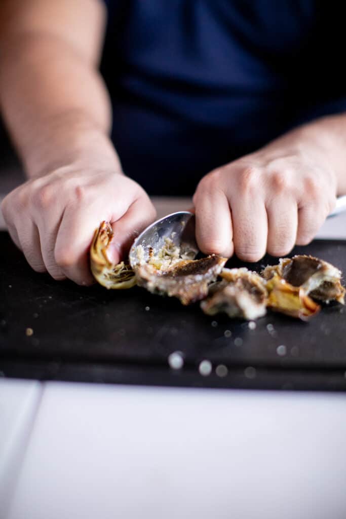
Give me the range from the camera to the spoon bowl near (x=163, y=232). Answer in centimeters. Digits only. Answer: 40.0
